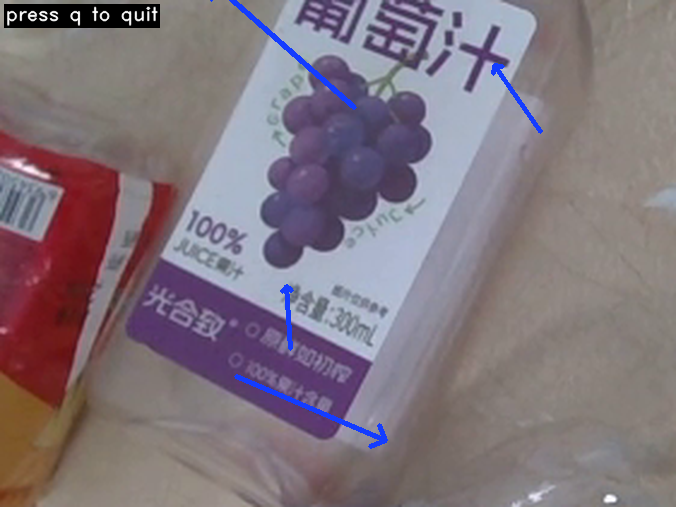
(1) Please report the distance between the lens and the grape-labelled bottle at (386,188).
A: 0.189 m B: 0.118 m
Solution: A
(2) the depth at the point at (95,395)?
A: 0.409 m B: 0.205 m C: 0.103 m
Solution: B
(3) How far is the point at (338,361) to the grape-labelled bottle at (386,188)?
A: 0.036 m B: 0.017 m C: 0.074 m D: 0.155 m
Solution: A
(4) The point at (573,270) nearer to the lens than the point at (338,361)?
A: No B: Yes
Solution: A
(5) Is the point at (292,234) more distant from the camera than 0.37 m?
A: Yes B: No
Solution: B
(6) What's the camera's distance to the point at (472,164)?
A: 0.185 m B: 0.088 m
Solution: A
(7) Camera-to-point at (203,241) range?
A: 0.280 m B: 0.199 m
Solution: B
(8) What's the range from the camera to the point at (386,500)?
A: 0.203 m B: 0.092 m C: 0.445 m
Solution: A
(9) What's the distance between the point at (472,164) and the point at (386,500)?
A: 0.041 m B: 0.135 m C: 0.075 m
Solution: C
